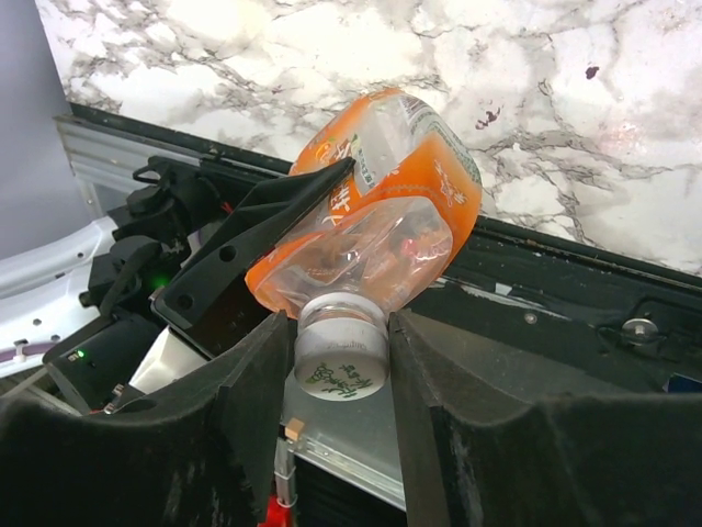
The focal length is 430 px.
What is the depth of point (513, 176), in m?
0.387
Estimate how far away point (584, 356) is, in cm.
44.8
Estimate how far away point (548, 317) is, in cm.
44.3
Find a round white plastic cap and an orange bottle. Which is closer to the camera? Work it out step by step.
Round white plastic cap: pixel (342, 361), depth ≈ 13.1 cm
Orange bottle: pixel (386, 233), depth ≈ 16.9 cm
Compare the depths: 13.1 < 16.9
Answer: round white plastic cap
